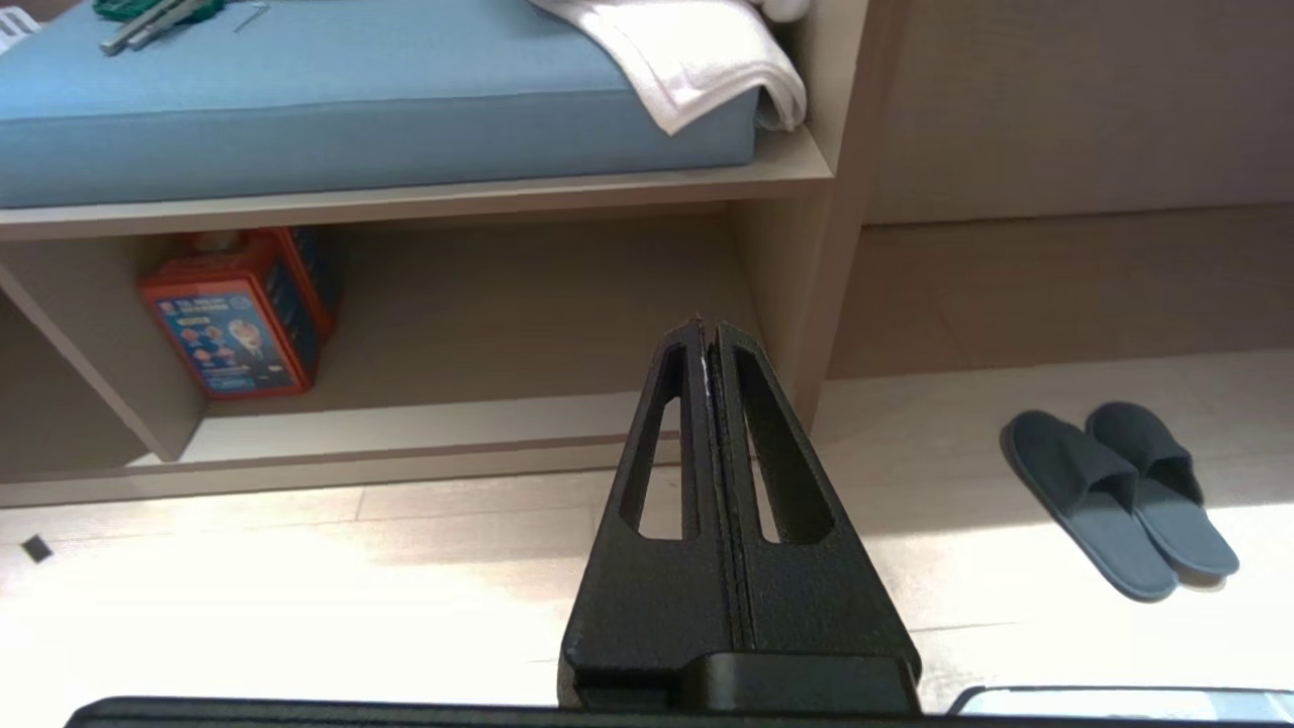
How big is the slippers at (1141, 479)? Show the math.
Real span ≈ 18.5 cm
Opposite edges: (1072, 539), (1181, 445)
Span in pixels = √((1181 - 1072)² + (539 - 445)²) = 144 px
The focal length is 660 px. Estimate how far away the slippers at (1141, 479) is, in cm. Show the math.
Distance = focal length × real span / span in pixels = 660 × 18.5 / 144 = 84.8 cm
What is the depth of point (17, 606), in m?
0.772
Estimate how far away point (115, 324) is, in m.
0.738
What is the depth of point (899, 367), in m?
1.020
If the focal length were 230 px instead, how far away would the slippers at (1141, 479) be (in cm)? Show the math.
Distance = focal length × real span / span in pixels = 230 × 18.5 / 144 = 29.5 cm
